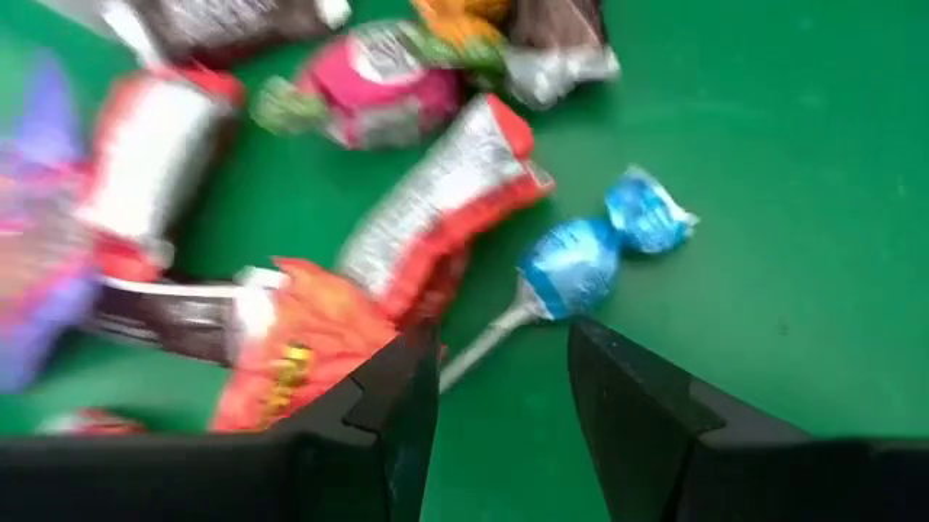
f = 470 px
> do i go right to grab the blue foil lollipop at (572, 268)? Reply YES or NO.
YES
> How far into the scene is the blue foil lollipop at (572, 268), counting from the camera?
108 mm or so.
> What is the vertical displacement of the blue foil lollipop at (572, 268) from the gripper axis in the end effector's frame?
Shift 16 mm up to line up.
